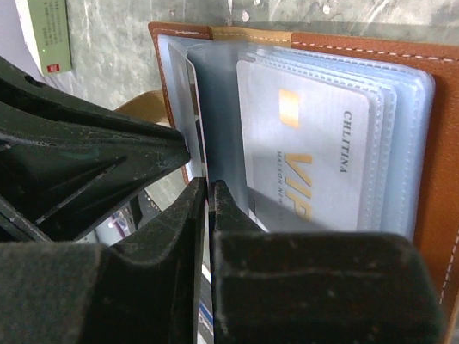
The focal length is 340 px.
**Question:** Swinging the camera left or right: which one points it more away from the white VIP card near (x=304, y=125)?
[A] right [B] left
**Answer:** B

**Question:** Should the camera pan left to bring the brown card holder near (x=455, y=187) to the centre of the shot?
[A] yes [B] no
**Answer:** B

